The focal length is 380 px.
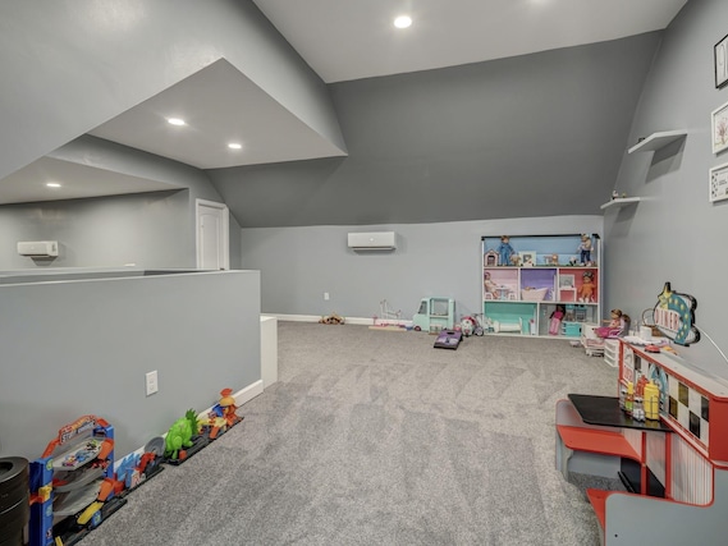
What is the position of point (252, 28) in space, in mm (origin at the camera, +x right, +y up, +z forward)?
(-722, 1577, 2445)

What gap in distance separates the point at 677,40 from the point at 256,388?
4.01 m

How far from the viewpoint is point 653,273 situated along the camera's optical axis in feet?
11.1

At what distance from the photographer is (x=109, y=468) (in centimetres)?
163

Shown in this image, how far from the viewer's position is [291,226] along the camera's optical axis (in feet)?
20.7

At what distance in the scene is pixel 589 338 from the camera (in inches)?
168

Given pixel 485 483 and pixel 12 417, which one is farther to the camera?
pixel 485 483

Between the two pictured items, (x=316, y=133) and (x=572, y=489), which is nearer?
(x=572, y=489)

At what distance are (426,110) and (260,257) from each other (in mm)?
3795

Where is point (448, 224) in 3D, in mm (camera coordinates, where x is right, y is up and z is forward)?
(1205, 701, 5577)

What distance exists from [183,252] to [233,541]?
452 cm

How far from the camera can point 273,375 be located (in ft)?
10.4

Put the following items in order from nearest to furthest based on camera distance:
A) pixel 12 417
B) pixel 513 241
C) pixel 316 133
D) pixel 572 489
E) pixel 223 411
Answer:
pixel 12 417
pixel 572 489
pixel 223 411
pixel 316 133
pixel 513 241

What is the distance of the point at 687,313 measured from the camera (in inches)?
74.2

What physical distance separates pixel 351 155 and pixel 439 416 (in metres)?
3.21

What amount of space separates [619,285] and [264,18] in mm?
4359

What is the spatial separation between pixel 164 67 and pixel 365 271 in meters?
4.42

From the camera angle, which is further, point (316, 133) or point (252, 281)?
point (316, 133)

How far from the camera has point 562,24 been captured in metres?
2.89

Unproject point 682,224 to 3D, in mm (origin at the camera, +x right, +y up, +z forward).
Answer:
(2206, 339, 2762)

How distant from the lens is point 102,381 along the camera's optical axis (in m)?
1.73

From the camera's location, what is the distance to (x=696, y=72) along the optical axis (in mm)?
2604

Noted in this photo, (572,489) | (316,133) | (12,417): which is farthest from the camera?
(316,133)
